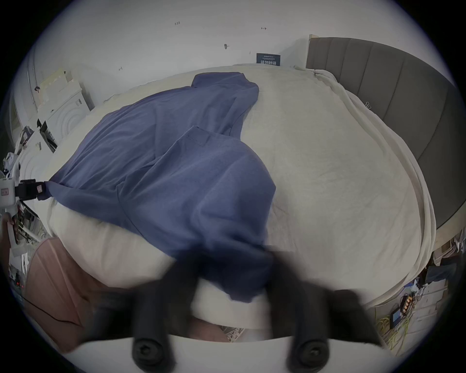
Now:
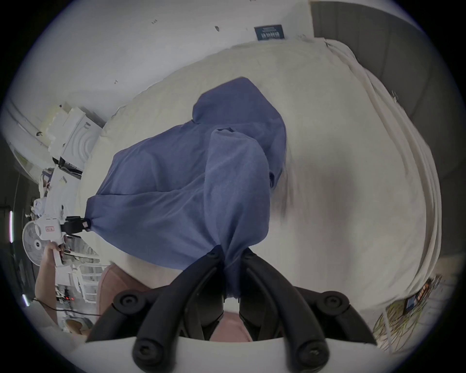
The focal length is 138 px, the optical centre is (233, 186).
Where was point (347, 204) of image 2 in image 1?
[338, 163]
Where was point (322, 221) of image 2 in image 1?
[317, 172]
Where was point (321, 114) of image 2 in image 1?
[305, 106]
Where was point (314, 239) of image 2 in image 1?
[312, 188]
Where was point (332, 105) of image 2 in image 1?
[315, 104]
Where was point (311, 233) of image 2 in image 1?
[308, 183]
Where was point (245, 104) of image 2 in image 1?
[240, 91]
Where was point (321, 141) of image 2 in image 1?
[306, 120]
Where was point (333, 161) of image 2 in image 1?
[318, 132]
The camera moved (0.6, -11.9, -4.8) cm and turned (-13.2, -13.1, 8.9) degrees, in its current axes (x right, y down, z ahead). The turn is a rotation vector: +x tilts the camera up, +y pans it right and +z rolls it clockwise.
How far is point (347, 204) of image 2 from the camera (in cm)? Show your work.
Same point in image 1: (338, 163)
Lens distortion: too large to triangulate
Depth by eye ≈ 15.8 cm
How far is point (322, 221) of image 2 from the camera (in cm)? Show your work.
Same point in image 1: (317, 172)
Lens distortion: too large to triangulate
Depth by eye ≈ 16.7 cm
